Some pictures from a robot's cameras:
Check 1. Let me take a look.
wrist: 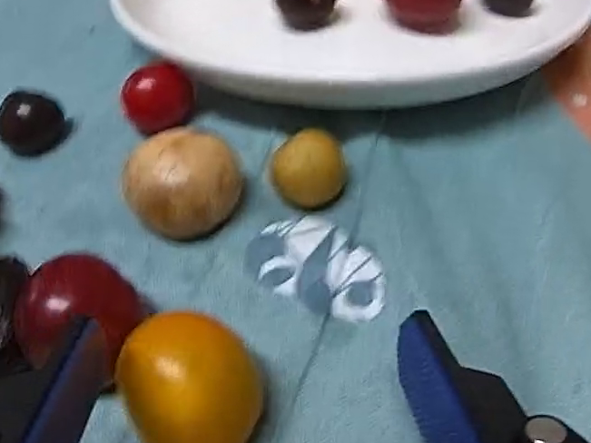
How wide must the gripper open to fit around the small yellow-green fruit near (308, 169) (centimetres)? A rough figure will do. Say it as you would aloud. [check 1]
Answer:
Three centimetres.
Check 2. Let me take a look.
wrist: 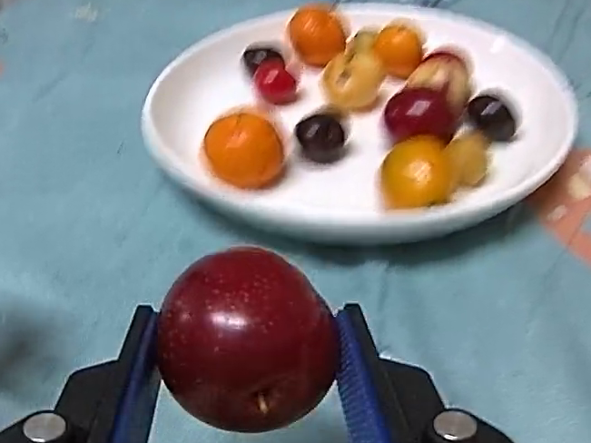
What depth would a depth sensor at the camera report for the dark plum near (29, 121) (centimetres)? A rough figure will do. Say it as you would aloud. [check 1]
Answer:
Twenty-three centimetres.
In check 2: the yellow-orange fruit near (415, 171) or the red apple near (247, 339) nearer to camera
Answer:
The red apple.
